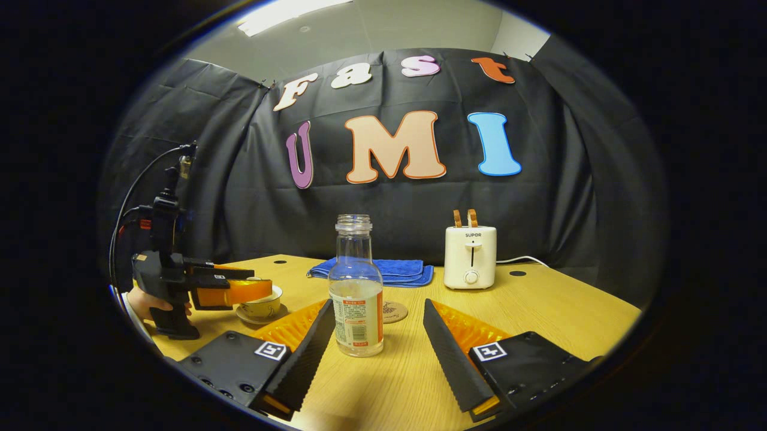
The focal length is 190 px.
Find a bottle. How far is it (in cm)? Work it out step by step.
Location: (355, 279)
Edges: (329, 286), (382, 285)
Apparent size = sqrt((382 - 329)^2 + (286 - 285)^2) = 53 px
True size: about 5.3 cm
Distance = focal length * true size / apparent size = 190 * 5.3 / 53 = 19.0 cm
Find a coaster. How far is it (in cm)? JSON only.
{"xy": [395, 312], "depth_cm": 31.2}
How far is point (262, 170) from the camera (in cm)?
85.1
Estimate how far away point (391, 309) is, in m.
0.327
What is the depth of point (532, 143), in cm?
50.6
